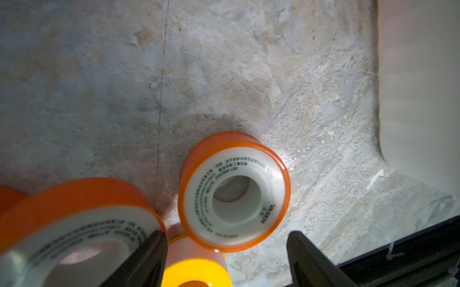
Input: Please estimate how far the orange-rimmed spool at (x=227, y=227) lies ahead of the gripper tips along its pointing axis. (in cm)
Output: 0.9 centimetres.
